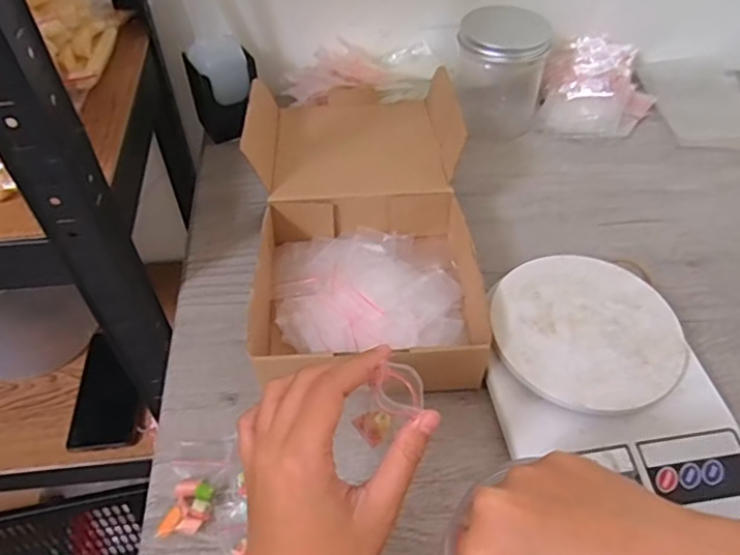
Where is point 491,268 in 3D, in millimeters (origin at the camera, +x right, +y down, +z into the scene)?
(105, -8, 511)

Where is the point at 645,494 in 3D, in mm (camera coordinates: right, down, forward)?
(103, 81, 222)

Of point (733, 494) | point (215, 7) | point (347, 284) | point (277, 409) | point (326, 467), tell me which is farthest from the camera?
point (215, 7)

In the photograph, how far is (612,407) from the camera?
15.29 inches

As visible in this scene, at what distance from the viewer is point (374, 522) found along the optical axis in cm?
26.6

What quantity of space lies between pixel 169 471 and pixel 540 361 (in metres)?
0.264

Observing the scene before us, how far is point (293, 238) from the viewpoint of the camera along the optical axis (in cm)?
52.0

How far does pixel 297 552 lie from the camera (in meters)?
0.255

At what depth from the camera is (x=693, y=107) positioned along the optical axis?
0.666m

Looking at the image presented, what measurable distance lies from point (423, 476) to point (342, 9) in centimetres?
50.7

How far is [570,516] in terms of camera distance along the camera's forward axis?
0.721 ft

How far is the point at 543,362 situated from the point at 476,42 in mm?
341

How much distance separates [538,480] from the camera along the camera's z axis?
237mm

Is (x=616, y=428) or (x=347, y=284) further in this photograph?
(x=347, y=284)

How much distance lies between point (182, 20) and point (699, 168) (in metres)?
0.555

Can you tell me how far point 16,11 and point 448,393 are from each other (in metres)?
0.360

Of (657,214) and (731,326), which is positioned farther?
(657,214)

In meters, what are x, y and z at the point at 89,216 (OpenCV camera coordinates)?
(-0.196, -0.042, 0.411)

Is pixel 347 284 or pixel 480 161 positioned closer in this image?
pixel 347 284

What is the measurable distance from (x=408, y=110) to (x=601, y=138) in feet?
0.706

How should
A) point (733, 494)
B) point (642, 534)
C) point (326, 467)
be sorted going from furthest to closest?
point (733, 494)
point (326, 467)
point (642, 534)

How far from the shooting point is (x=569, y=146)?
0.638 meters

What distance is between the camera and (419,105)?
60.3 centimetres
